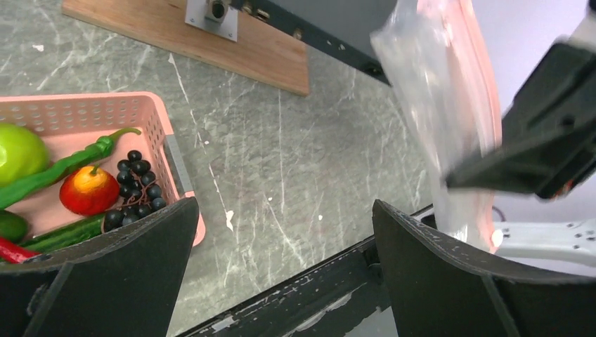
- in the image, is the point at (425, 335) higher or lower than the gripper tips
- Lower
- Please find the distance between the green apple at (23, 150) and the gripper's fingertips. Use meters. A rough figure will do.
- Around 0.32 m
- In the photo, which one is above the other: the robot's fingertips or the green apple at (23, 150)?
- The green apple at (23, 150)
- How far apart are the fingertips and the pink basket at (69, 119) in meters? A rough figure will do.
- Around 0.36 m
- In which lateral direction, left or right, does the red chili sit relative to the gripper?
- Left
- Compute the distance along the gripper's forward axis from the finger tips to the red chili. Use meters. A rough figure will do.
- Around 0.03 m
